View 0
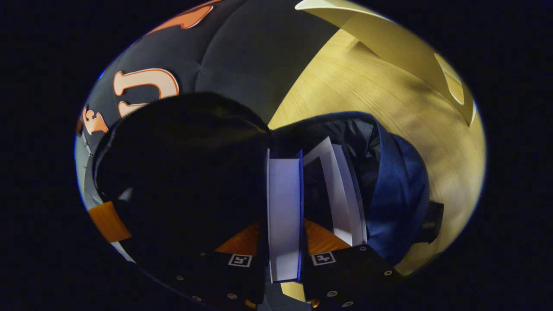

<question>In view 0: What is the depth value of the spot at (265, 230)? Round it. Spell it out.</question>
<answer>eleven centimetres</answer>
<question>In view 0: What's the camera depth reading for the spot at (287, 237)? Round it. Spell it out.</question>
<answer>eleven centimetres</answer>
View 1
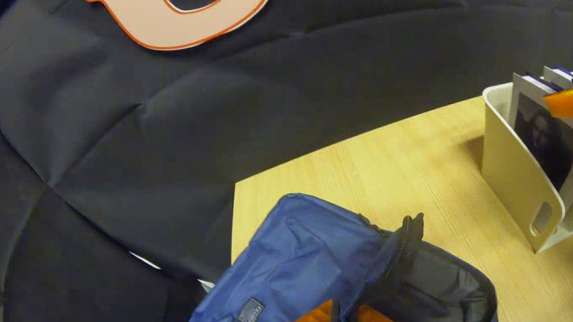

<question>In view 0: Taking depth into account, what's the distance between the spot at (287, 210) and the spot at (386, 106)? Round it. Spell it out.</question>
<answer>twenty-three centimetres</answer>
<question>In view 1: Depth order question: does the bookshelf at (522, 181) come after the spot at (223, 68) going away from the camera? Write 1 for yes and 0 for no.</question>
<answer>0</answer>
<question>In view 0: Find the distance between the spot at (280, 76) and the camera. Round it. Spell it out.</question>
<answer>thirty-nine centimetres</answer>
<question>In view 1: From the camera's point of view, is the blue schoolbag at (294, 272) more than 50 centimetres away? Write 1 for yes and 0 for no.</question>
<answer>0</answer>
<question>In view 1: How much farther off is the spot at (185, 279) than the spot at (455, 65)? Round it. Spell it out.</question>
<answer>fifteen centimetres</answer>
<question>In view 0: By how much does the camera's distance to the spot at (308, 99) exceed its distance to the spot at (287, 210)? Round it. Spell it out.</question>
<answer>twenty-four centimetres</answer>
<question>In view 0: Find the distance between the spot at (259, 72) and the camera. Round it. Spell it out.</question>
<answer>thirty-five centimetres</answer>
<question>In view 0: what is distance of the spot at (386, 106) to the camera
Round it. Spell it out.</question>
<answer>sixteen centimetres</answer>
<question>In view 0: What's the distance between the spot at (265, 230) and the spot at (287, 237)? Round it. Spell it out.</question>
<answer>two centimetres</answer>
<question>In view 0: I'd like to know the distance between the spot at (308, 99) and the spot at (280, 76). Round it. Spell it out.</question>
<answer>fifteen centimetres</answer>
